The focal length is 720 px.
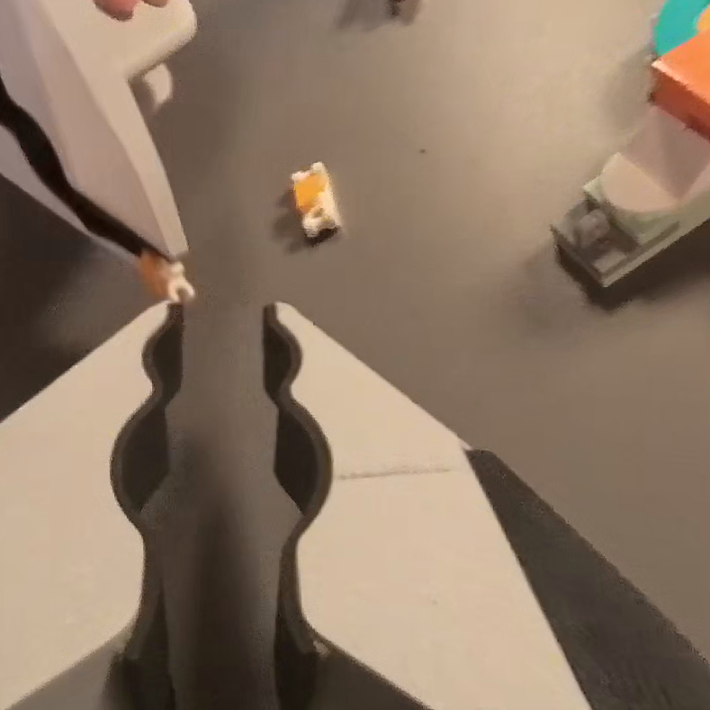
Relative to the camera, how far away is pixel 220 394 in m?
0.175

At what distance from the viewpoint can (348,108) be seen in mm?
201

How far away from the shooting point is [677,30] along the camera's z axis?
164mm

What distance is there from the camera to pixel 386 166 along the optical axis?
7.40 inches

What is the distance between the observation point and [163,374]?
12.0cm

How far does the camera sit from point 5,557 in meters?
0.073

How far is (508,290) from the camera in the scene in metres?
0.162

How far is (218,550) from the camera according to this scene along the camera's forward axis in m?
0.157
